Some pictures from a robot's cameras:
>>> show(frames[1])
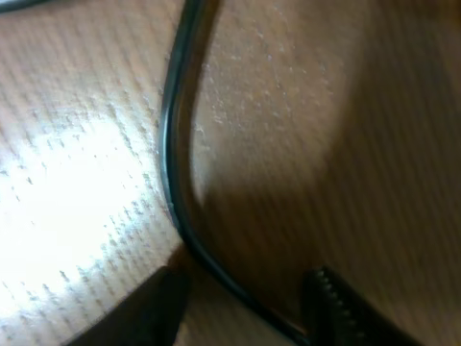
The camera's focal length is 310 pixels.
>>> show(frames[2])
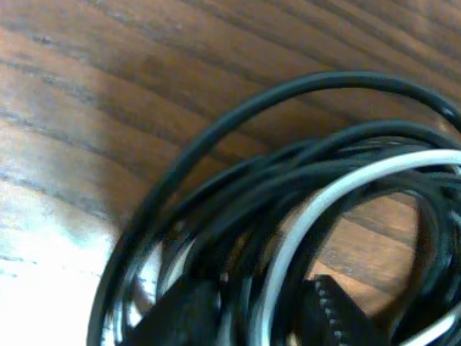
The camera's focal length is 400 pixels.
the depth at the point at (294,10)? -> 4.2 inches
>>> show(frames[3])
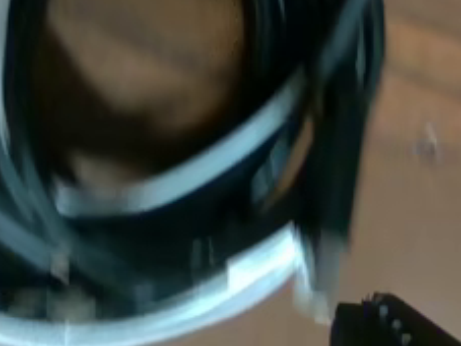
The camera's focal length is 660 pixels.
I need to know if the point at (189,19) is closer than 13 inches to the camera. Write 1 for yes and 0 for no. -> 1
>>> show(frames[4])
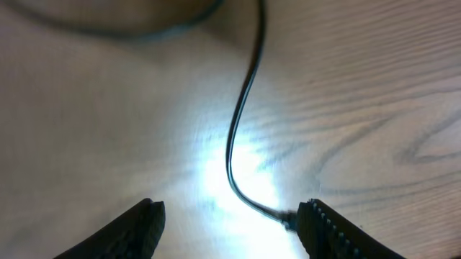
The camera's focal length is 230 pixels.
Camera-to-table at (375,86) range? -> 7.5 inches
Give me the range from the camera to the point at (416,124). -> 8.1 inches
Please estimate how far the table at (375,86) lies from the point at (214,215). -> 7.0 inches
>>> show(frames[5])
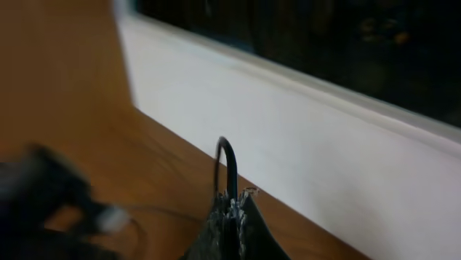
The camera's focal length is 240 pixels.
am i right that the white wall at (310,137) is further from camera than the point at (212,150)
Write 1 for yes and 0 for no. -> 0
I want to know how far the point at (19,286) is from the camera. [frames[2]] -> 4.4 inches
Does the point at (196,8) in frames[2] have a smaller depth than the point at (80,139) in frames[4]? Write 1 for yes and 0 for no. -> 1
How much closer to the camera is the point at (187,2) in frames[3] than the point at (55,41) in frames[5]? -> 20.7 inches
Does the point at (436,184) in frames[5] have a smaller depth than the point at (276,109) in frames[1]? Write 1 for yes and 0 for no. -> 0
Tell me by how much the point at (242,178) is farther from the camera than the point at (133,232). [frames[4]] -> 5.1 inches
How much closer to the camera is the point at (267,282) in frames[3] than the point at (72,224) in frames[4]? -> 1.9 inches
